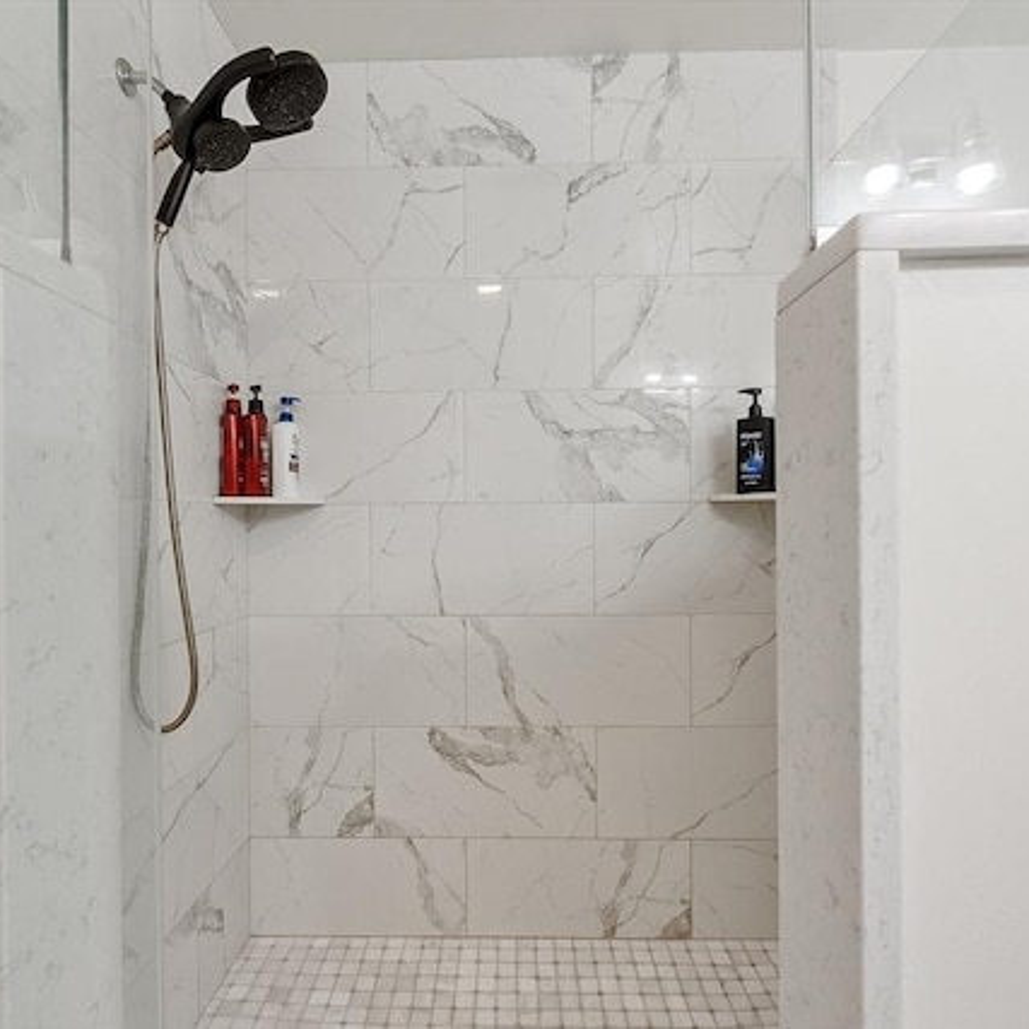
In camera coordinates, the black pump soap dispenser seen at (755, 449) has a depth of 2.598 m.
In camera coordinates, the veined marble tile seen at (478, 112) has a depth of 2.764 m.
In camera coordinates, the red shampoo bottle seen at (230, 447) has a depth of 2.594 m.
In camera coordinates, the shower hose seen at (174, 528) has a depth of 2.072 m.
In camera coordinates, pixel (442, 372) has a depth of 2.766 m.
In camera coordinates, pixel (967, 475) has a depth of 1.154 m.
